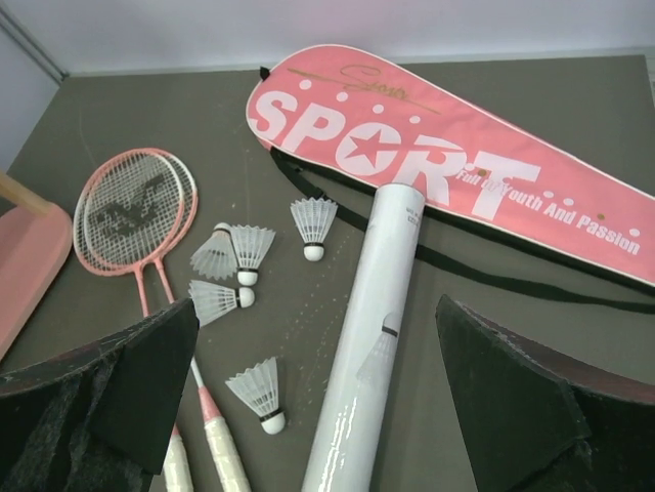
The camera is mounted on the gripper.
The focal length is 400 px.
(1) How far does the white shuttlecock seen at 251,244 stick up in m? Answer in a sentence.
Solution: It stands 0.046 metres high.
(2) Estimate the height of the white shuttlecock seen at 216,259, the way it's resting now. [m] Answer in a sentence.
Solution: Its top is 0.046 metres up.
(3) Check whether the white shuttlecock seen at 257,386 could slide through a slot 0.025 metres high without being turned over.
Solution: No.
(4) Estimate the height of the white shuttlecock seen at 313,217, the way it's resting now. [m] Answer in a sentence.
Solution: I'd say 0.047 metres.
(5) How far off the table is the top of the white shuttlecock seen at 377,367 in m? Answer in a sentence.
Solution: It reaches 0.064 metres.
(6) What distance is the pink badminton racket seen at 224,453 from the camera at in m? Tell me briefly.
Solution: Around 0.445 metres.
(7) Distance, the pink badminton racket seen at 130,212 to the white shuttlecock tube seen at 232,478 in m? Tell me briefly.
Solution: Just about 0.438 metres.
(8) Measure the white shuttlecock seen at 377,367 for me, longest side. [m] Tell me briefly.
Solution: Probably 0.063 metres.
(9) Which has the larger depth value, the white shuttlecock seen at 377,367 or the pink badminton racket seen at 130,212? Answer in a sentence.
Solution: I'd go with the pink badminton racket.
